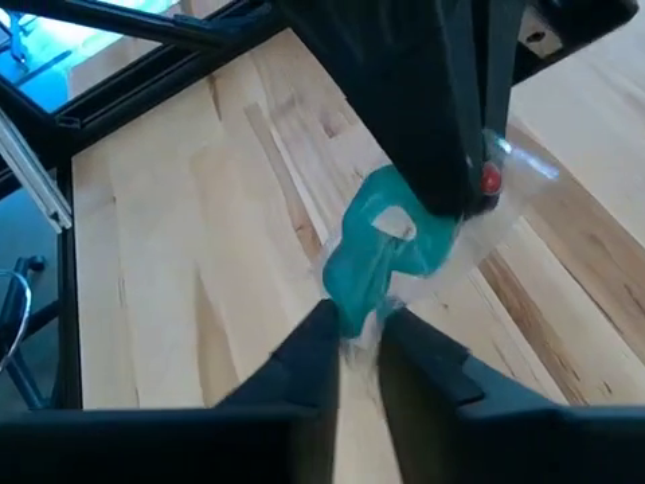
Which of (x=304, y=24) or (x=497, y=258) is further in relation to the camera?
(x=497, y=258)

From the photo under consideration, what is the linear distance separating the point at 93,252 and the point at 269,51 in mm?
277

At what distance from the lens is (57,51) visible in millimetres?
2611

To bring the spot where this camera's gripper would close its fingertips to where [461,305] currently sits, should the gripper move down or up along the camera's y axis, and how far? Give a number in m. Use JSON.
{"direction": "down", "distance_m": 0.022}

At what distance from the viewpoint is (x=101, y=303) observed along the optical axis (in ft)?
1.27

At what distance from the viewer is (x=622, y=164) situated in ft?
0.94

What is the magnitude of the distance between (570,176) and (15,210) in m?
2.32

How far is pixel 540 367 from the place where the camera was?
0.25 meters

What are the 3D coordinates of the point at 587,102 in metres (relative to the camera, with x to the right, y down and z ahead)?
(0.193, -0.101, 0.316)

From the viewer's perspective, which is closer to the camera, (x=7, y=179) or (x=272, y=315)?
(x=272, y=315)

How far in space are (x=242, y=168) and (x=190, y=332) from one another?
0.16 meters

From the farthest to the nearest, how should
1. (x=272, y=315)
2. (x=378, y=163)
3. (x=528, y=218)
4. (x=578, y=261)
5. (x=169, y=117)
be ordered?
1. (x=169, y=117)
2. (x=378, y=163)
3. (x=272, y=315)
4. (x=528, y=218)
5. (x=578, y=261)

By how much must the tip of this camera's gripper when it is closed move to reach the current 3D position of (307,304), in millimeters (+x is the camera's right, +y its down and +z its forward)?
(-21, 27, 209)

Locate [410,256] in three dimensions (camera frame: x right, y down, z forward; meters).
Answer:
(0.020, 0.003, 0.102)

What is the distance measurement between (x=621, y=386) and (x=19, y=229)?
7.380ft

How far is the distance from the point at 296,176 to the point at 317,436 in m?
0.34

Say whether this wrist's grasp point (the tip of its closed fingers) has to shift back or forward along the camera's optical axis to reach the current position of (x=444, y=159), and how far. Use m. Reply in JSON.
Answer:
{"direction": "back", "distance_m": 0.019}

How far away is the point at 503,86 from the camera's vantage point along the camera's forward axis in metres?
0.10

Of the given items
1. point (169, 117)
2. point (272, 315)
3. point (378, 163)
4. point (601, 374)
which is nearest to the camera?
point (601, 374)

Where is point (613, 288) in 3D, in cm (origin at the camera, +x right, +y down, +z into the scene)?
(17.1, 2.7, 25.5)

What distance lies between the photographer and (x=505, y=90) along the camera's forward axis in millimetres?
98

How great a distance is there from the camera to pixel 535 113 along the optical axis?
1.071 feet

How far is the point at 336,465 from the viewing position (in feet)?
0.86

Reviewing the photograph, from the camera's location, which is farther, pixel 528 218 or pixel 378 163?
pixel 378 163

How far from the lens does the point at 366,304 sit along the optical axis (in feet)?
0.34

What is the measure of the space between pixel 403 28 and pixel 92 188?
0.46 metres

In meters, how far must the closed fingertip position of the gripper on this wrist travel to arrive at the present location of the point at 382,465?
0.18
